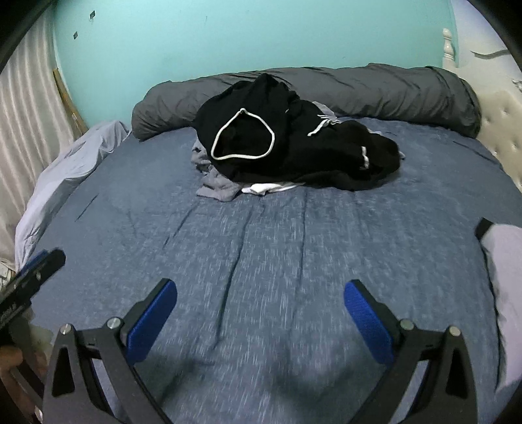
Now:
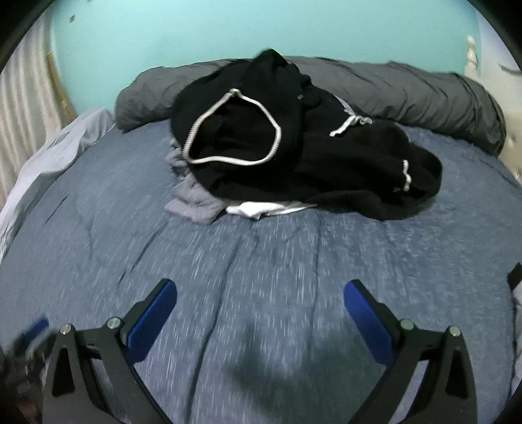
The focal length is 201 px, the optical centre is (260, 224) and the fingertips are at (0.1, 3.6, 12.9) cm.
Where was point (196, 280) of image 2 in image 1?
[225, 234]
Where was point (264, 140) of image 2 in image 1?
[263, 141]
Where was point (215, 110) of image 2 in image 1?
[229, 123]
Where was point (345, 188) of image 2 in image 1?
[322, 170]
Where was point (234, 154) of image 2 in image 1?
[244, 152]
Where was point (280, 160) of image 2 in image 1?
[275, 154]
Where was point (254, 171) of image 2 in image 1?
[259, 162]
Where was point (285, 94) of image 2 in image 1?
[275, 109]
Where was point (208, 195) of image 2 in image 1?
[229, 181]
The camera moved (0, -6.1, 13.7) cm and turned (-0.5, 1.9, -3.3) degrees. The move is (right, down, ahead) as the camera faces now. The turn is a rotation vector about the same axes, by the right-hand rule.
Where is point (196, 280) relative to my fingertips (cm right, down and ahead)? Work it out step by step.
Match in image 1: (225, 234)
Lens distortion: too large to triangulate
Estimated depth ~ 24.2 cm
Right of the camera ~ -8.2 cm
Down from the camera ~ 7.3 cm
Offset = (right, down, depth) - fingertips = (-8.2, 7.3, 24.2) - (0.1, 3.6, 12.9) = (-8.3, 3.7, 11.3) cm
Between the fingers? no
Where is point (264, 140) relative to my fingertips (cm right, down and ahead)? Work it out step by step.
Match in image 1: (263, 141)
Lens distortion: small
Corrected for the turn = (263, 141) rotated by (0.5, -1.9, 3.3) degrees = (261, 139)
Shift in x = 261 - 264 = -3 px, too small to triangulate
Estimated depth ~ 25.4 cm
Right of the camera ~ 0.5 cm
Down from the camera ~ -11.4 cm
Offset = (right, down, depth) - fingertips = (0.5, -11.4, 25.4) - (0.1, 3.6, 12.9) = (0.4, -15.0, 12.5) cm
Between the fingers? no
